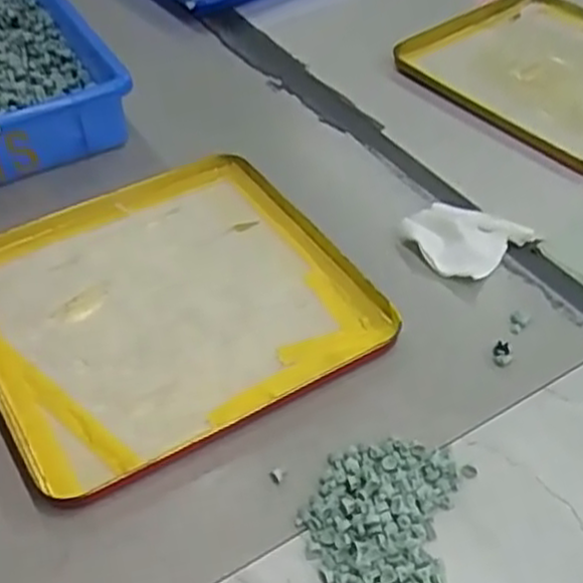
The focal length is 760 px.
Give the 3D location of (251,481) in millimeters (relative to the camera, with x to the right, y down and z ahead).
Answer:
(-22, 107, 421)

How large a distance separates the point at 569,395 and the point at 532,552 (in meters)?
0.110

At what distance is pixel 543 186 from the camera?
1.948 ft

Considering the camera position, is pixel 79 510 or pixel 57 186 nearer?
pixel 79 510

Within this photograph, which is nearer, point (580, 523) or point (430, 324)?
point (580, 523)

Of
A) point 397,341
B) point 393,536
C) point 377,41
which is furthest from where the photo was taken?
point 377,41

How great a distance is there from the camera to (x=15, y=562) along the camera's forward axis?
15.49 inches

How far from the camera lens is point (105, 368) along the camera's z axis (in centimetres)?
49.0

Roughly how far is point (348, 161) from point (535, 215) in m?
0.163

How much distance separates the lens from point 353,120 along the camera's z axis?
672 millimetres

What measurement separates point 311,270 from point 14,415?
213mm

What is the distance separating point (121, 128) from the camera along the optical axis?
0.679m

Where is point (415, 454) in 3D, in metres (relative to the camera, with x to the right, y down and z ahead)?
(0.069, 0.091, 0.418)

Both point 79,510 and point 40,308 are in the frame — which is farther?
point 40,308

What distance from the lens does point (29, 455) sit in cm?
43.7

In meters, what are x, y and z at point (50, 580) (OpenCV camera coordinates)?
(-0.124, 0.149, 0.385)

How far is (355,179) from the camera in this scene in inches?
25.11

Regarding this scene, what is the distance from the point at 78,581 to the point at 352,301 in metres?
0.241

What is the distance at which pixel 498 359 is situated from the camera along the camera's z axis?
46.9cm

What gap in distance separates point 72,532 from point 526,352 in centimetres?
29.1

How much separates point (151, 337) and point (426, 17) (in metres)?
0.476

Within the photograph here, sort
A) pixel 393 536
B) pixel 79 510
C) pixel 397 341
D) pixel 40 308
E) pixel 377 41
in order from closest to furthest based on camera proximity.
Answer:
pixel 393 536 → pixel 79 510 → pixel 397 341 → pixel 40 308 → pixel 377 41

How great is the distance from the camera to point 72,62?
726 millimetres
